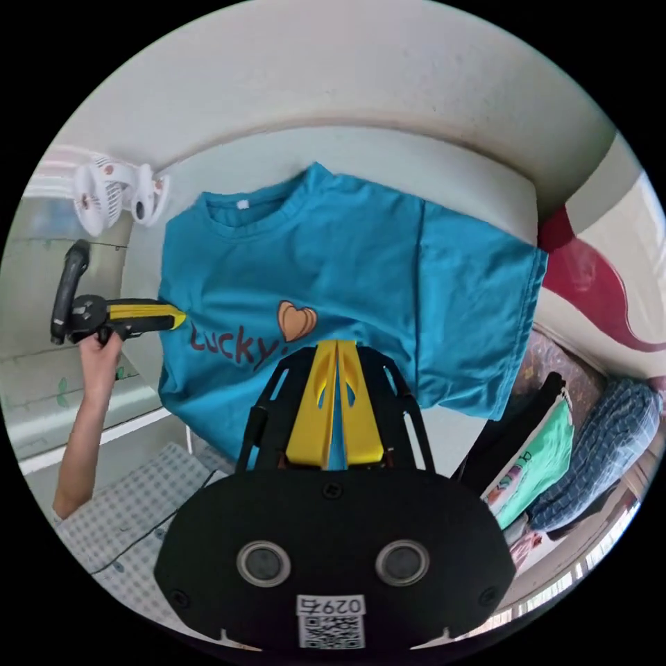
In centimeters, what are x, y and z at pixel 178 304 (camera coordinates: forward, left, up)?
(24.0, 23.3, 4.8)

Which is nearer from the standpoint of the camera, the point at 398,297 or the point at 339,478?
the point at 339,478

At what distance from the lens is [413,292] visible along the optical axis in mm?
175

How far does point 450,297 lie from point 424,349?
5.8 cm

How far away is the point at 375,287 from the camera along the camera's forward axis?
18.1 centimetres

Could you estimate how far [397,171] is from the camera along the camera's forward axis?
0.570 feet

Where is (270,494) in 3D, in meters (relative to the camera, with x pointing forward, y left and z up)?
(0.042, 0.017, -0.044)

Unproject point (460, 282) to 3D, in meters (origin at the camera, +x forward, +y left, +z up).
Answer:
(0.163, -0.128, 0.054)

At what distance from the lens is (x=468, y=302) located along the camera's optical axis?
0.163 metres

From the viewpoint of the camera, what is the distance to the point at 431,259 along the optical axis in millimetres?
166

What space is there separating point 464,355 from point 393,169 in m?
0.227

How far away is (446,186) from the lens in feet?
0.538

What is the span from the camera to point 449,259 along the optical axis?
16.3 cm

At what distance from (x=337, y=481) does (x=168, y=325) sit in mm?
297

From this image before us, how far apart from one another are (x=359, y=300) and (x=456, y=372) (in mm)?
121

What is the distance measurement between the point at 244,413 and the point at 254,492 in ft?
0.768

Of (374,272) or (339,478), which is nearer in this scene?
(339,478)

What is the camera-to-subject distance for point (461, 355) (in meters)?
0.167

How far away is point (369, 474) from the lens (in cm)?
4.7

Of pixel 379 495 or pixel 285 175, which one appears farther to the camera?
pixel 285 175

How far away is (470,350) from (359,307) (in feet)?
0.396
